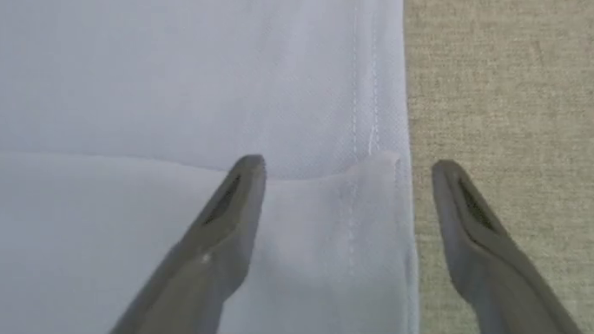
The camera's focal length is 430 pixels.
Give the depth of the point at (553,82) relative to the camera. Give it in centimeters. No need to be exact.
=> 13 cm
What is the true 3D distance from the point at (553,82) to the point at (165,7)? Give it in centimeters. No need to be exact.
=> 14 cm
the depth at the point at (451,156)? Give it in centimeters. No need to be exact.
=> 13 cm
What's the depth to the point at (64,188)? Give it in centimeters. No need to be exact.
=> 15 cm
